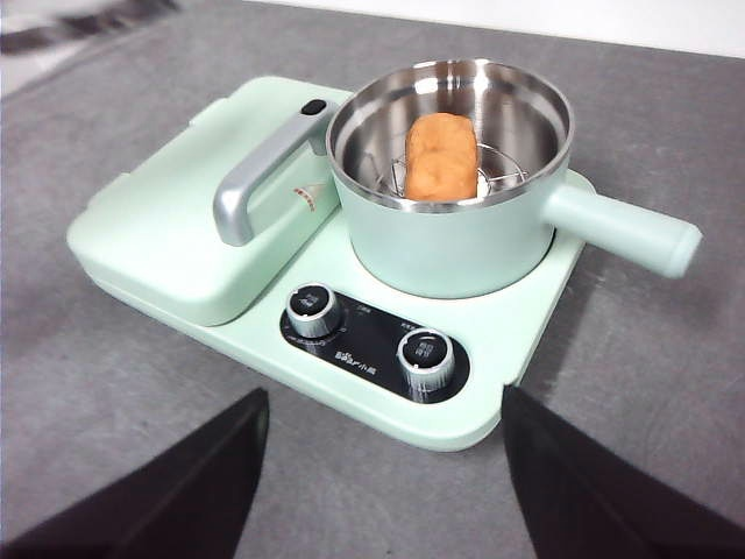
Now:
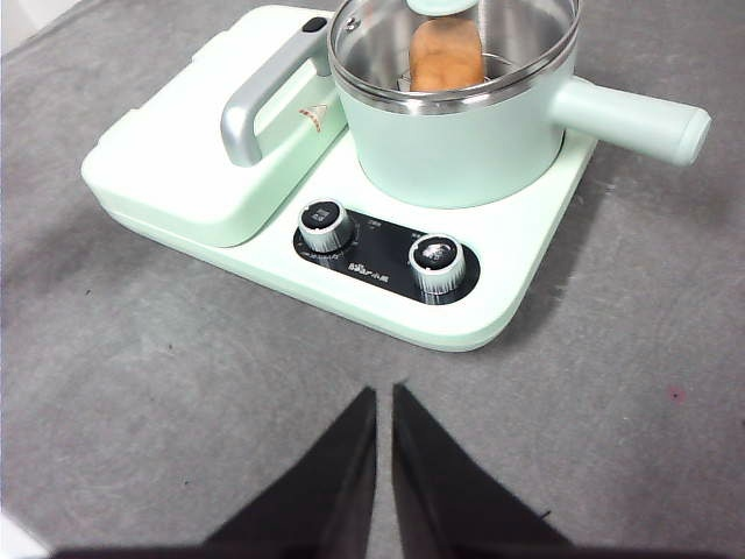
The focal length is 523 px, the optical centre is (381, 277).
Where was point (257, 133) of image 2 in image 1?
[250, 210]
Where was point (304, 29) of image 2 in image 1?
[303, 111]
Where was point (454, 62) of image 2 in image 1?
[450, 161]
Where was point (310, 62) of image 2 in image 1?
[307, 143]
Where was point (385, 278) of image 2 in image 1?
[373, 371]
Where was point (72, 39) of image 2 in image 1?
[71, 87]
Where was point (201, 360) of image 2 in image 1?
[176, 441]
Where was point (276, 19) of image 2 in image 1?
[276, 91]
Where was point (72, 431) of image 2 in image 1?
[35, 513]
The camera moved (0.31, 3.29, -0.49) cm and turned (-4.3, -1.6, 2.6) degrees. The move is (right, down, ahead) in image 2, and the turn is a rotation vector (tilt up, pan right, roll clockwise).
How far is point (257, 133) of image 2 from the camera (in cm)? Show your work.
Same point in image 1: (250, 210)
Lens distortion: small
Without the rotation = (250, 210) rotated by (4.3, 1.6, -2.6) degrees = (260, 176)
Parallax in y = 176 − 133 = 43 px
Pixels from centre = 176 − 277 = -101 px
Depth = (focal length × move down − pixels from centre × move ahead) ÷ parallax = (523 × 3.29 − (-101) × (-0.49)) ÷ 43 = (1720.67 − 49.49) ÷ 43 = 1671.18 ÷ 43 = 38.9 cm
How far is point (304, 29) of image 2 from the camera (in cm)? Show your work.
Same point in image 1: (303, 111)
Lens distortion: small
Without the rotation = (303, 111) rotated by (4.3, 1.6, -2.6) degrees = (307, 71)
Parallax in y = 71 − 29 = 42 px
Pixels from centre = 71 − 277 = -206 px
Depth = (focal length × move down − pixels from centre × move ahead) ÷ parallax = (523 × 3.29 − (-206) × (-0.49)) ÷ 42 = (1720.67 − 100.94) ÷ 42 = 1619.73 ÷ 42 = 38.6 cm
